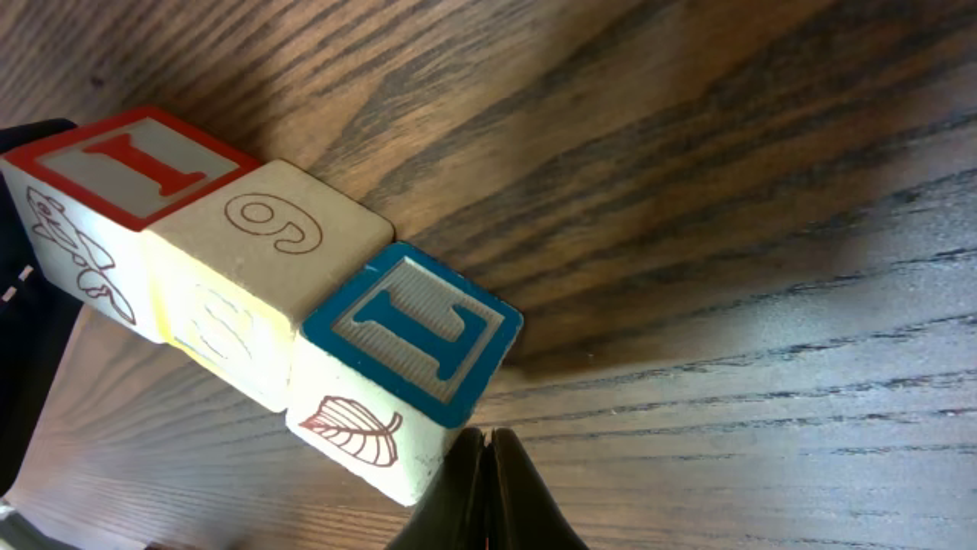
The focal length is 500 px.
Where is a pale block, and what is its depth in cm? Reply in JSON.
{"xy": [263, 246], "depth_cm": 8.3}
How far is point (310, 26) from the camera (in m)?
0.081
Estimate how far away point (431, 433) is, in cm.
7.7
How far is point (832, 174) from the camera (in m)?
0.062
